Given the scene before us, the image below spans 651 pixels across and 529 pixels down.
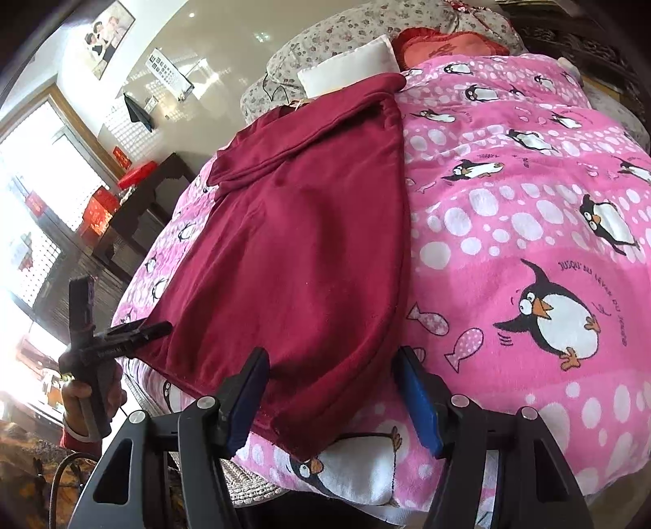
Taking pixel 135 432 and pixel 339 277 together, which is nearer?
pixel 135 432

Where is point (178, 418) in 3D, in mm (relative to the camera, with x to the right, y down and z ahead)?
(-49, 43, 64)

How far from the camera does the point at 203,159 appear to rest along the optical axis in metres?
1.627

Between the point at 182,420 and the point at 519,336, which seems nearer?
the point at 182,420

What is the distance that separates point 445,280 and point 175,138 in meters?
2.194

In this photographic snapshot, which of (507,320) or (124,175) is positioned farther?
(124,175)

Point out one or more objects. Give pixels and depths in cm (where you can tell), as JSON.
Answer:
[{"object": "dark wooden table", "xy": [134, 215], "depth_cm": 134.6}, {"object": "pink blanket", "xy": [529, 243], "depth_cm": 10.2}, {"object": "floral quilt", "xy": [325, 36]}, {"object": "red pillow", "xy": [443, 44]}, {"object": "white pillow", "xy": [349, 65]}]

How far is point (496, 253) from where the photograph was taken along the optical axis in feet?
0.367

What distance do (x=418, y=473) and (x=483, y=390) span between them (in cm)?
4.4

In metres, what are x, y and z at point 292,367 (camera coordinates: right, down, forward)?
(-0.018, 0.041, 0.127)

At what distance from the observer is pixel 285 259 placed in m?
0.193

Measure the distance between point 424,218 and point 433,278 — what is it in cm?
5.1

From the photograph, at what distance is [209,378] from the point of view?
171mm

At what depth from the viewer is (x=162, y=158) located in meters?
1.637

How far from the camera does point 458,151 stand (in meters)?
0.190

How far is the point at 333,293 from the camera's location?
0.145 metres

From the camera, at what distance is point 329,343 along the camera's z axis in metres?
0.127

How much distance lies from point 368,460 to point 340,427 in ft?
0.067
